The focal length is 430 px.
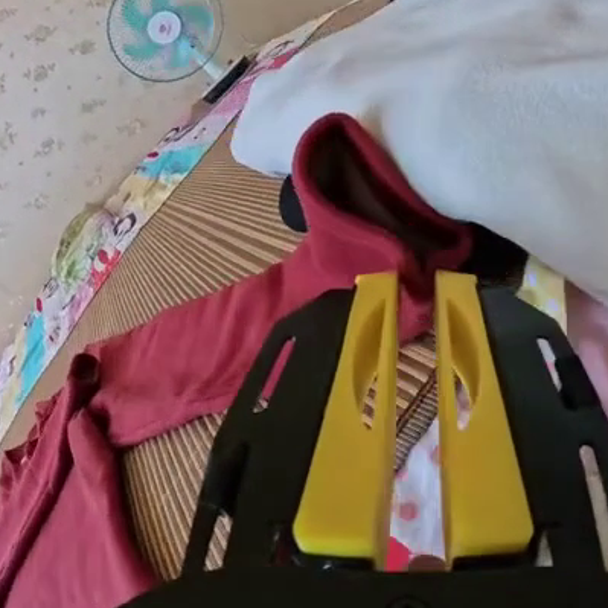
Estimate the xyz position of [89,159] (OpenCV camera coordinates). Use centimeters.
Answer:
(-92.0, -57.9, 165.7)

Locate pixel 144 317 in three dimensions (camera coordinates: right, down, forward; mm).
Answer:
(-244, 21, 641)

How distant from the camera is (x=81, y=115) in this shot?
1589mm

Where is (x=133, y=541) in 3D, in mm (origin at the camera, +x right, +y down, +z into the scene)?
(-161, 205, 341)

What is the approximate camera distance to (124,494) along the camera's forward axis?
397 millimetres

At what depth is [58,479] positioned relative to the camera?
1.622 ft

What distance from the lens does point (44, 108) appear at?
4.958 feet

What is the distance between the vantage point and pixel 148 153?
1.770 meters

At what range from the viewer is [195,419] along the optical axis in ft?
1.250

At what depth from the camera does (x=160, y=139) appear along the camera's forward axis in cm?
177.6

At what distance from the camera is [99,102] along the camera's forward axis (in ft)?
5.288

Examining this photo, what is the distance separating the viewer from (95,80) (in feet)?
5.161

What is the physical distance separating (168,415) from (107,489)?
102 millimetres
